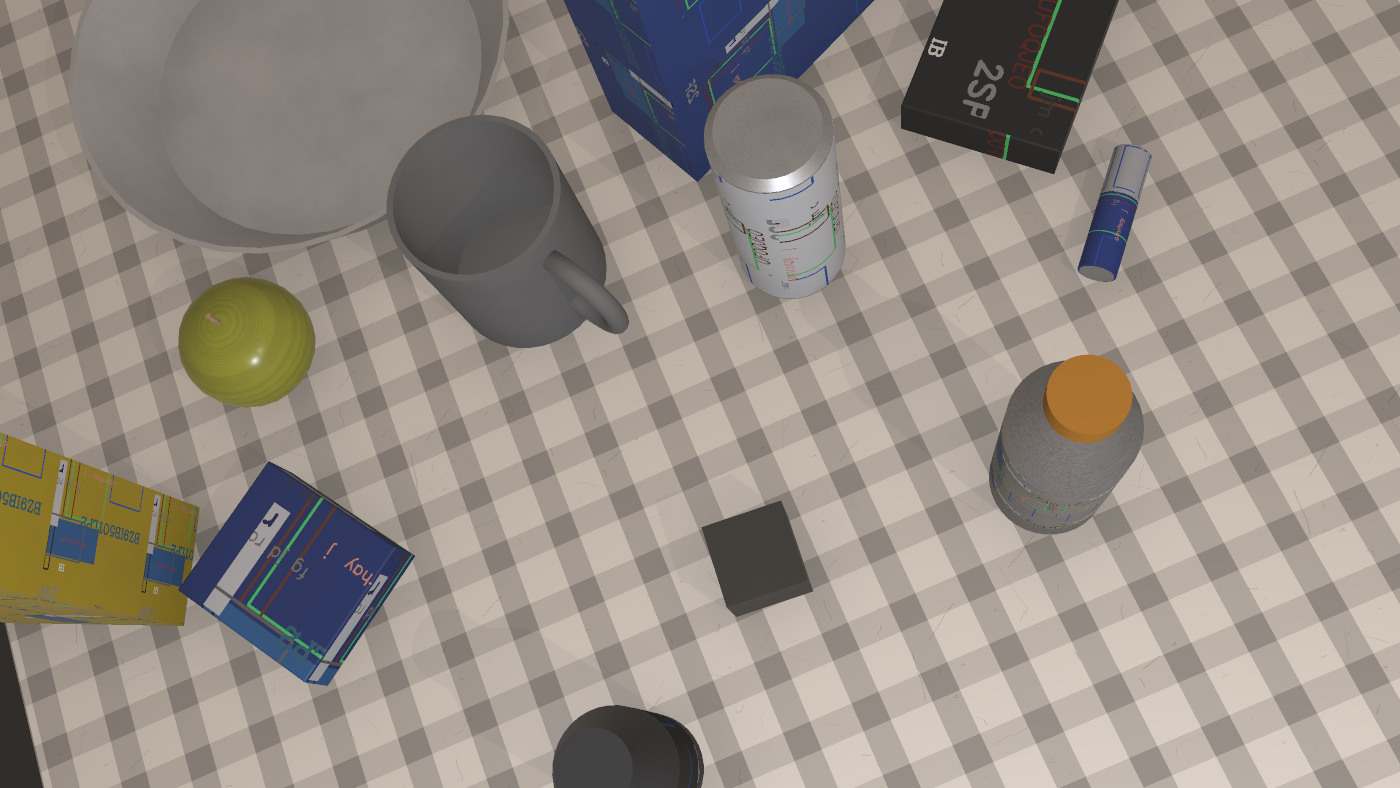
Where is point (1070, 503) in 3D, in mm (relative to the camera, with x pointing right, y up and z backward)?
(150, -44, -537)

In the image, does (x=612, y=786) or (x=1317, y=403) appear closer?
(x=612, y=786)

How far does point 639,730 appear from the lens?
1.702 ft

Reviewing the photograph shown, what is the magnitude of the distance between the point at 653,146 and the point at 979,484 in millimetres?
241

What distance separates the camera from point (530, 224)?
684 millimetres

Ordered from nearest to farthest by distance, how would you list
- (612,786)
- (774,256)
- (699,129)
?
(612,786)
(774,256)
(699,129)

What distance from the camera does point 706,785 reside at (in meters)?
0.600

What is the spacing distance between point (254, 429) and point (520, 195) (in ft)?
0.595

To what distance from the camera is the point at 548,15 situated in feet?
2.366

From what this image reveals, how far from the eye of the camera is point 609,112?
27.55 inches

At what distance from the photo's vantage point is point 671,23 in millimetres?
553

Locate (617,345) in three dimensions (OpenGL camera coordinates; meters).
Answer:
(-0.041, 0.024, -0.663)

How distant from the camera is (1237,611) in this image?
0.587 metres

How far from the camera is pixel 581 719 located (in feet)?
1.739

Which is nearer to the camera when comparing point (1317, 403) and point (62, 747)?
point (1317, 403)

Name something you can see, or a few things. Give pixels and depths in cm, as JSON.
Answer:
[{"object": "can", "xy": [778, 183], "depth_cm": 53.0}, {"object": "block", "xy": [757, 559], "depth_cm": 58.6}]

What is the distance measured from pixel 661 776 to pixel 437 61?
40.7cm

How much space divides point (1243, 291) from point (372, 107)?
0.455 metres
